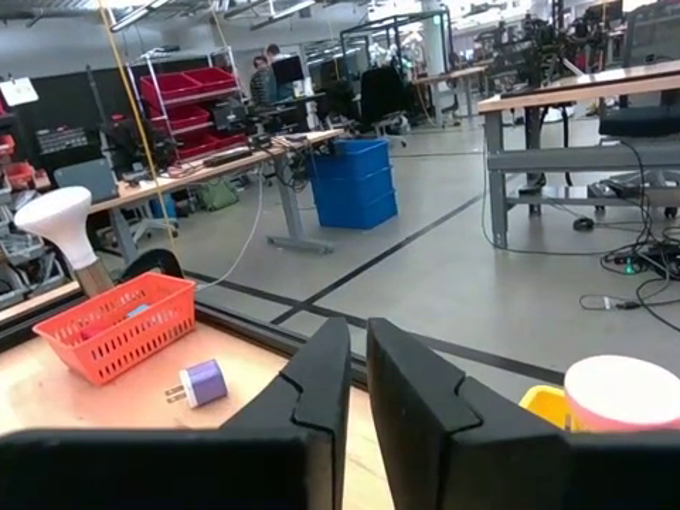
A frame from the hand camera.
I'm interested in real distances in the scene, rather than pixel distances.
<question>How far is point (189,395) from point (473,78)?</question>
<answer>Roughly 19.2 ft</answer>
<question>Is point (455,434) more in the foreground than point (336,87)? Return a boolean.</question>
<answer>True</answer>
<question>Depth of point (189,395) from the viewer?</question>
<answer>Roughly 1.3 ft</answer>
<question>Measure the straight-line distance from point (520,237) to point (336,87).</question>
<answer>Roughly 10.9 ft</answer>
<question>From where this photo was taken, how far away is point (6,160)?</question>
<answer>Roughly 6.2 ft</answer>
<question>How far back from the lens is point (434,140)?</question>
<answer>Roughly 17.9 ft</answer>
